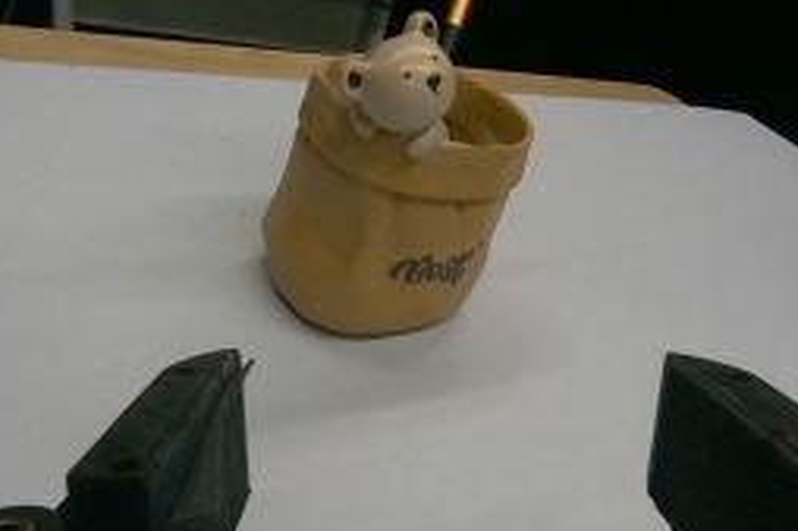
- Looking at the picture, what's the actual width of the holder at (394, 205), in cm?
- About 7.4 centimeters
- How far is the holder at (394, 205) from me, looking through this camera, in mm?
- About 215 millimeters
